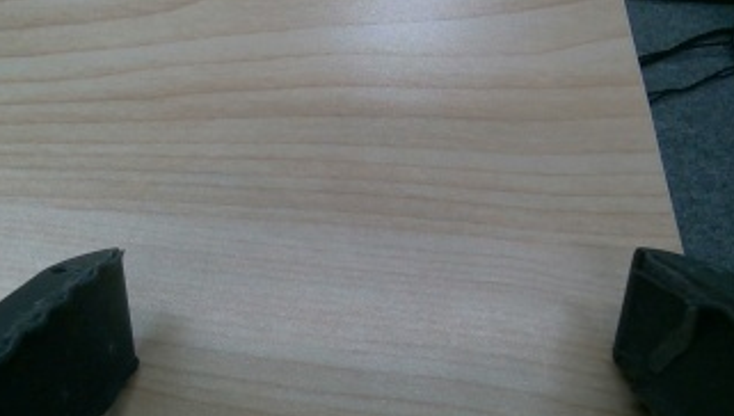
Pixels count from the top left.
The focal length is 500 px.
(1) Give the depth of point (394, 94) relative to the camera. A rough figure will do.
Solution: 13 cm
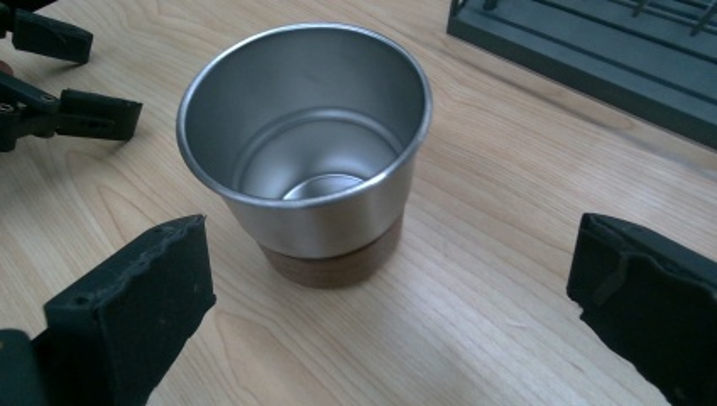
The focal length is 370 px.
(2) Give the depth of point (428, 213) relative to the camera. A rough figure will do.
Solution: 19 cm
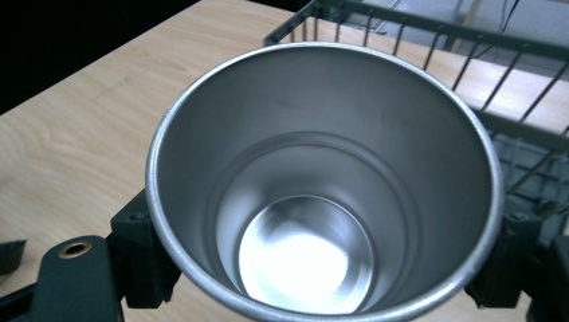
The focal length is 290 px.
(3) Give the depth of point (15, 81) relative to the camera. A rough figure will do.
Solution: 74 cm
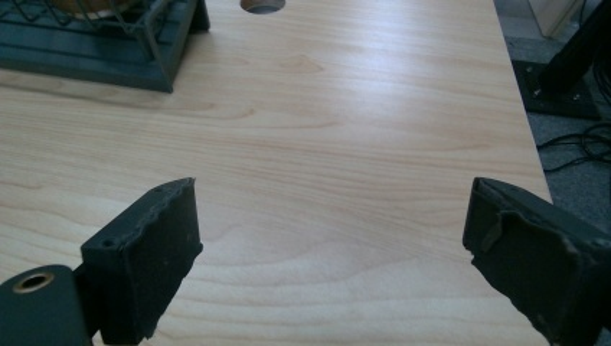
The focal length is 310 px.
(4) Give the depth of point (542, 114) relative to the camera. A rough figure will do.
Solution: 119 cm
